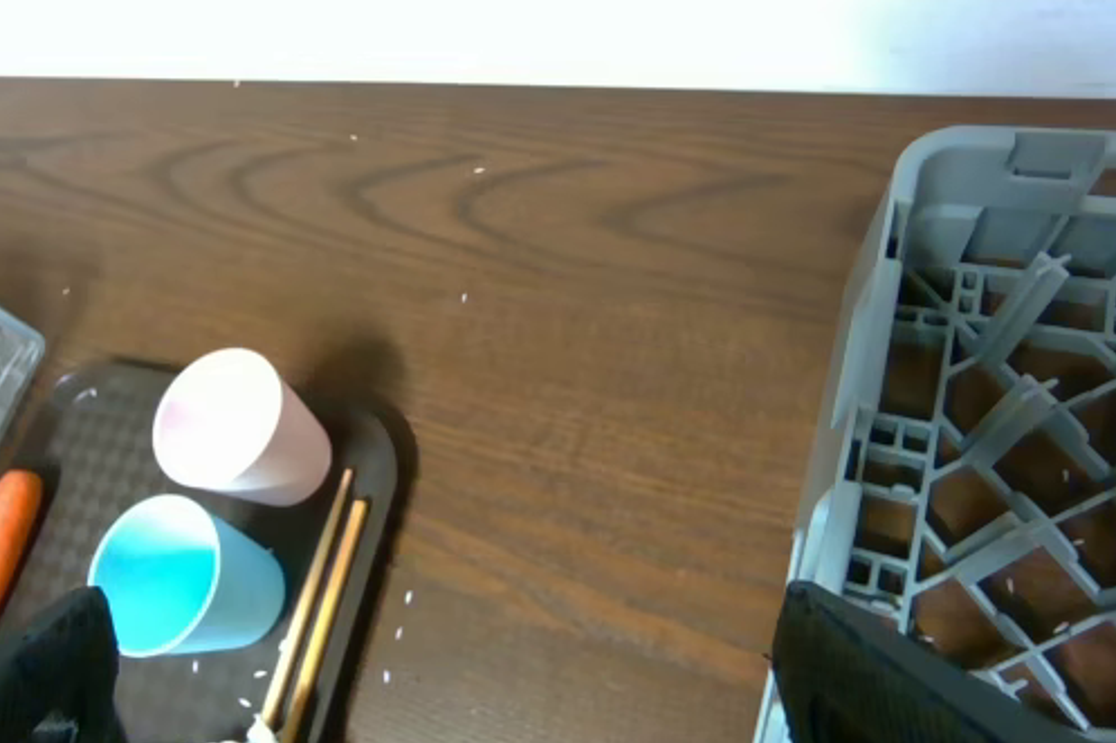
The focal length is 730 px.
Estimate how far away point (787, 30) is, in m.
0.41
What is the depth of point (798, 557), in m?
0.32
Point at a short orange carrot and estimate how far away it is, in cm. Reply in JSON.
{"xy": [16, 494], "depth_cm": 48.3}
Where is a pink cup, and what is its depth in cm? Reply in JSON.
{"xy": [241, 438], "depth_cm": 38.5}
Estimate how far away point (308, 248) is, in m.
0.53
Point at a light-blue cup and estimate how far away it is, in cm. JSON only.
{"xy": [185, 573], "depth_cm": 40.1}
